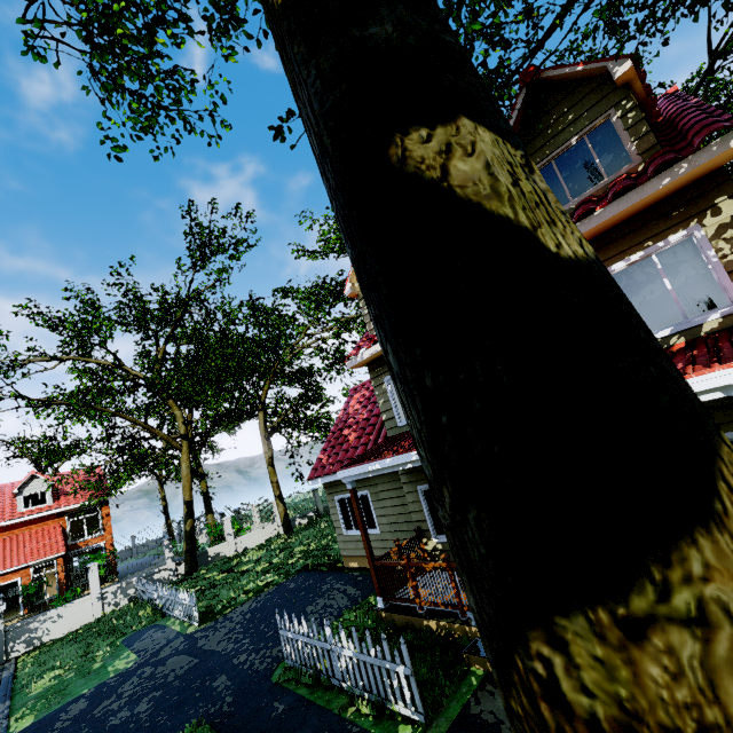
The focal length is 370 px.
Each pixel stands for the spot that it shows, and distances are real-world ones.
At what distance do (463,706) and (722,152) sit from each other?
8.36 metres

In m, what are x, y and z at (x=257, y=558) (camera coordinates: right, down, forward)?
(-5.69, 9.99, 19.08)

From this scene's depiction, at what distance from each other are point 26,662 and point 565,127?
24.0m

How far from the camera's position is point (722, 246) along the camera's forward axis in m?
5.28

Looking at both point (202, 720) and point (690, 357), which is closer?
point (690, 357)

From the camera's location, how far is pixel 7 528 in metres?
25.7

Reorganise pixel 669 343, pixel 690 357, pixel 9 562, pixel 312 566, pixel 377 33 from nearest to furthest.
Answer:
pixel 377 33 < pixel 690 357 < pixel 669 343 < pixel 312 566 < pixel 9 562

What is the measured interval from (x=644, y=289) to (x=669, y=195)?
1426 mm

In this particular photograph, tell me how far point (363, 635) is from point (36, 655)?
52.0ft

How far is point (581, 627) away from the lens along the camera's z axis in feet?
1.98

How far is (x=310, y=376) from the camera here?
25.7 meters

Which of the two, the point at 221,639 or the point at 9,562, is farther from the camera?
the point at 9,562

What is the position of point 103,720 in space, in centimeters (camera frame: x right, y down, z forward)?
(-565, 762, 788)

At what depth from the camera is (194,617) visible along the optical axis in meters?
12.2

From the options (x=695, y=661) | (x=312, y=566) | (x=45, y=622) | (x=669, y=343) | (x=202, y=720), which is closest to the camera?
(x=695, y=661)

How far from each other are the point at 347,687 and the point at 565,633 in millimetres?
7436

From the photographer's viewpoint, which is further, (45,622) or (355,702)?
(45,622)

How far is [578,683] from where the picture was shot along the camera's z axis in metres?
0.60

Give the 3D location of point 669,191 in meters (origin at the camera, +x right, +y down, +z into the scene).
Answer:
(4.58, -2.64, 5.55)

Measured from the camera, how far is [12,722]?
30.8 feet

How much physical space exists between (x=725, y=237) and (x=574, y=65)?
149 inches

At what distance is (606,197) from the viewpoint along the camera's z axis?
6.03m

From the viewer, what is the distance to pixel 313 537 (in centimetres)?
1964
